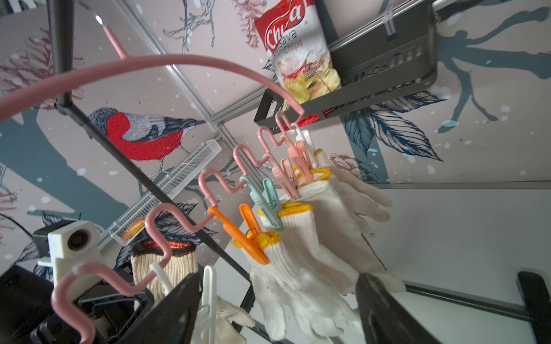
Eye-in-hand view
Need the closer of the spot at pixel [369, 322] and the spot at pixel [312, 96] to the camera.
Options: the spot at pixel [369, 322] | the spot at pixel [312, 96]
the spot at pixel [369, 322]

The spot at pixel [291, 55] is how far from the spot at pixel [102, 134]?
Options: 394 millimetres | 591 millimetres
394 millimetres

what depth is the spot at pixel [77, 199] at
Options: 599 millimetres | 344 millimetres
599 millimetres

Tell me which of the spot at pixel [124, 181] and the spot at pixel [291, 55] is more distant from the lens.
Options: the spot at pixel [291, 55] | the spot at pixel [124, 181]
the spot at pixel [124, 181]

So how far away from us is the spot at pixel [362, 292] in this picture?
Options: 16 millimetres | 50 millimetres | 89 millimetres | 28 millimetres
89 millimetres

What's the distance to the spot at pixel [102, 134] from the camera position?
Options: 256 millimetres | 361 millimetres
361 millimetres

